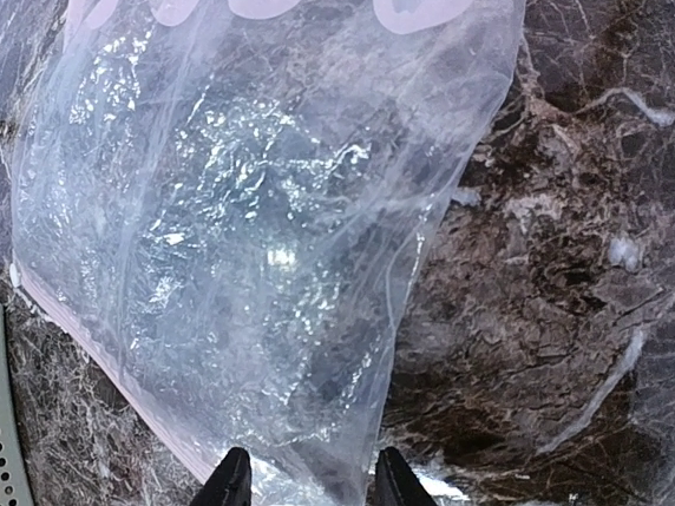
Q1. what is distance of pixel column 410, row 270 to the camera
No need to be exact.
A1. 10 cm

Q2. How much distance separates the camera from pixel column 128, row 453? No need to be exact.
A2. 16 cm

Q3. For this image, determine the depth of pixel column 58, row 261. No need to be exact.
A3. 18 cm

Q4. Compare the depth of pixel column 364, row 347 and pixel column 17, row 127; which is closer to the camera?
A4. Pixel column 364, row 347

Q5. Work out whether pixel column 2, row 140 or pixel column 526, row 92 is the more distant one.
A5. Pixel column 2, row 140

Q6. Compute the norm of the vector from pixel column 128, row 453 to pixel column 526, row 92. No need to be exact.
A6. 22 cm

